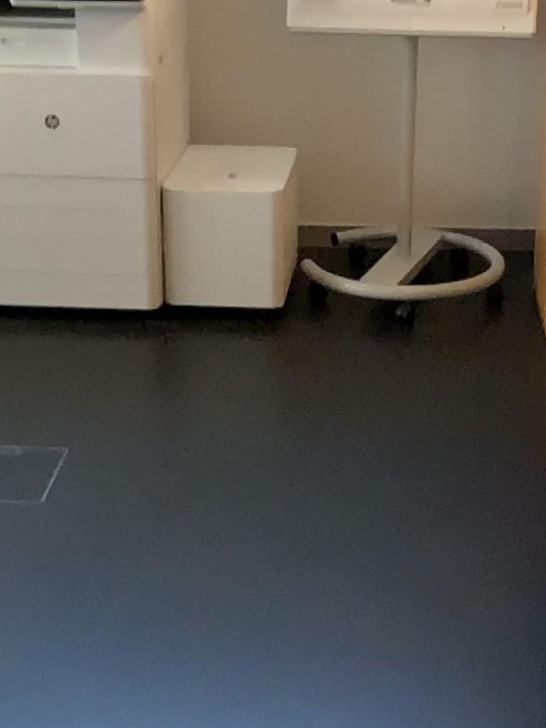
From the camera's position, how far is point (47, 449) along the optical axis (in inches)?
138

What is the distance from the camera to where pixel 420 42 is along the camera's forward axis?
4.43m

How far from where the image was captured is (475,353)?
13.5 feet

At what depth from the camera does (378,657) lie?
272cm

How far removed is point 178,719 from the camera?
2551 millimetres

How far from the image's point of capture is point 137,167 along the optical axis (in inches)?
164

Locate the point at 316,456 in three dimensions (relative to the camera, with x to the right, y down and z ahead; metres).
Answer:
(0.10, 0.22, 3.49)

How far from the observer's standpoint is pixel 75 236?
4.27 m

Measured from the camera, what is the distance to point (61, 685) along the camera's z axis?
2.64m

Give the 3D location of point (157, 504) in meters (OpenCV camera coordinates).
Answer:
(-0.25, 0.31, 3.27)

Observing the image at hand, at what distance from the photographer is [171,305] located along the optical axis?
4.39 metres

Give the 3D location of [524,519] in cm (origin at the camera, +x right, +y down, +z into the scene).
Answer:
(54, 34, 322)
